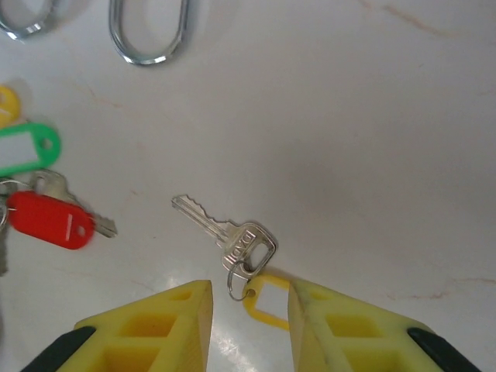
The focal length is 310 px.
If the camera were pointing due south, would the red tag at x=59, y=222 be west or east of the key at x=238, y=240?
Answer: East
Which side of the frame, right or left, would you cut away to lose the key at x=238, y=240 while keeping the red tag at x=59, y=222?
Answer: Right
